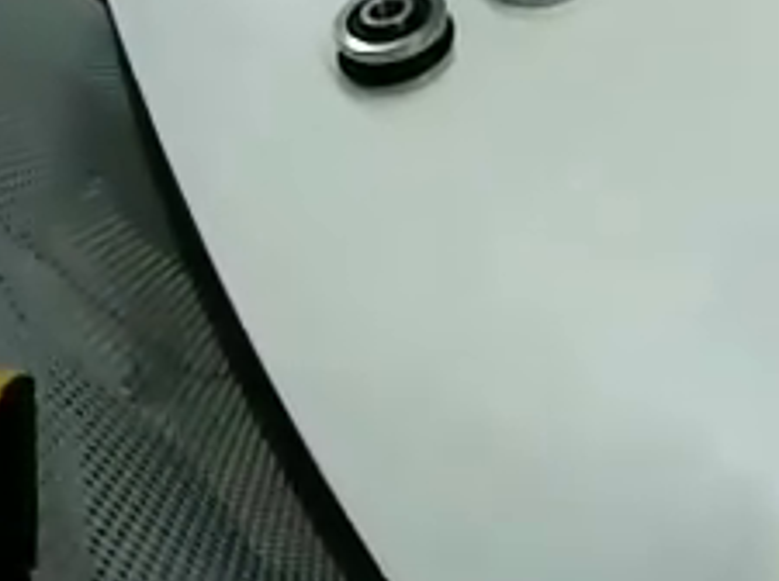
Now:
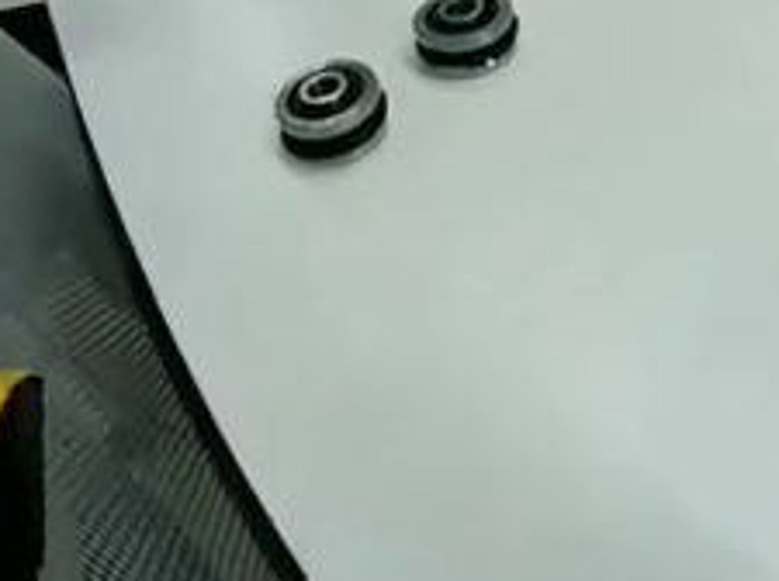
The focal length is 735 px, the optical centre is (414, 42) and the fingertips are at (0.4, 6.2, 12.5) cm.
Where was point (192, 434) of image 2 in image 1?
[231, 379]
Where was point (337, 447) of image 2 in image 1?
[395, 395]
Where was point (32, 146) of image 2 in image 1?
[65, 78]
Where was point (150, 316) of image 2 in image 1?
[189, 251]
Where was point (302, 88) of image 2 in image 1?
[364, 9]
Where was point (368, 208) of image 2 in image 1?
[430, 137]
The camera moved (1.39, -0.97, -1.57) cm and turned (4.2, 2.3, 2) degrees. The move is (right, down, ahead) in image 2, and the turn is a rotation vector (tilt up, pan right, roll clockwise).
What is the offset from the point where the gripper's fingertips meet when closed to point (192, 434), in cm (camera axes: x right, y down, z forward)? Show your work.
Same point in image 1: (231, 379)
Lens distortion: too large to triangulate
Estimated depth ≈ 21.5 cm
Right of the camera ≈ -7.5 cm
Down from the camera ≈ 13.2 cm
From the fingertips = (right, down, depth) − fingertips = (-7.5, 13.2, 21.5) − (0.4, 6.2, 12.5) = (-7.9, 7.0, 9.0) cm
Would closing now pinch that exact spot? no
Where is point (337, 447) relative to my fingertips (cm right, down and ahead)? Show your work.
Same point in image 1: (395, 395)
Lens distortion: too large to triangulate
Estimated depth ≈ 17.9 cm
Right of the camera ≈ -2.1 cm
Down from the camera ≈ 11.1 cm
From the fingertips = (right, down, depth) − fingertips = (-2.1, 11.1, 17.9) − (0.4, 6.2, 12.5) = (-2.5, 4.9, 5.4) cm
Would closing now pinch that exact spot? no
